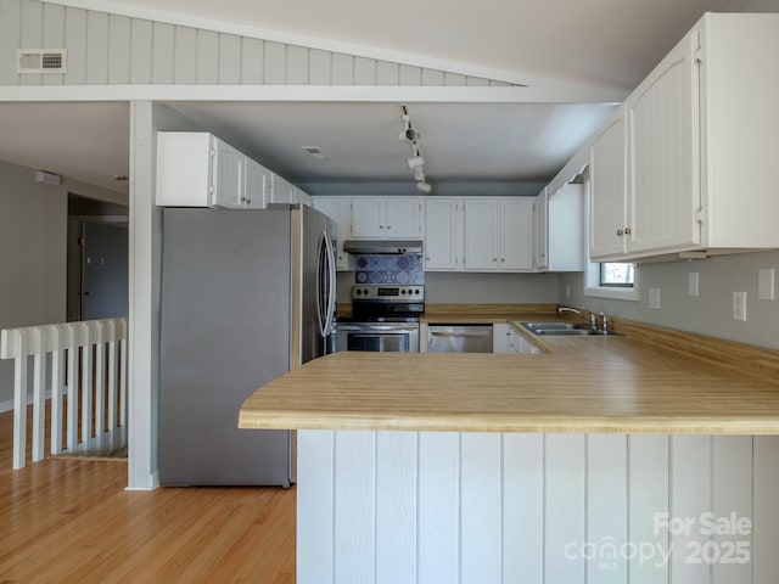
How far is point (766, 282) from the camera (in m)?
1.670
